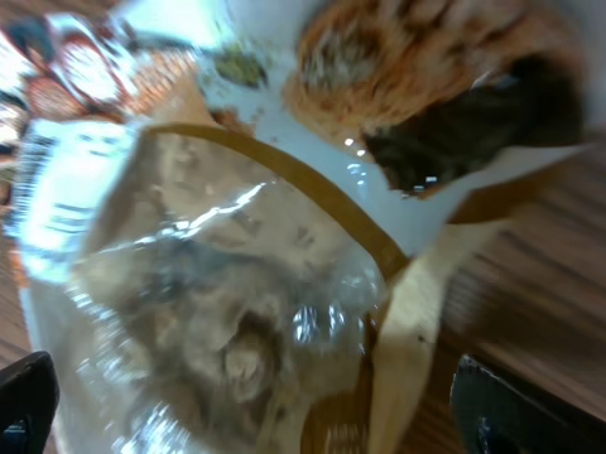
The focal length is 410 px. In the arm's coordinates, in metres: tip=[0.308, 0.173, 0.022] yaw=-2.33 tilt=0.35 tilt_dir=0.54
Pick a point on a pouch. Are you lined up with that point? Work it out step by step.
Pouch: at (230, 278)
Going straight down, the gripper lands at: (269, 340)
Gap right in the picture ≈ -0.012 m
Gap up in the picture ≈ 0.014 m
Picture right, in the arm's axes = (cos(yaw), sin(yaw)) = (cos(-2.33), sin(-2.33)) = (-0.688, -0.725)
Picture up, in the arm's axes = (-sin(yaw), cos(yaw)) = (0.725, -0.688)
Move = gap right * picture right + gap up * picture up = -0.012 * (-0.688, -0.725) + 0.014 * (0.725, -0.688) = (0.018, -0.001) m
Goal = tip + move = (0.308, 0.173) + (0.018, -0.001) = (0.326, 0.172) m
Distance to move = sqrt(0.018^2 + (-0.001)^2) = 0.018 m
Lined up (within 0.02 m)? 0.018 < 0.02, so yes
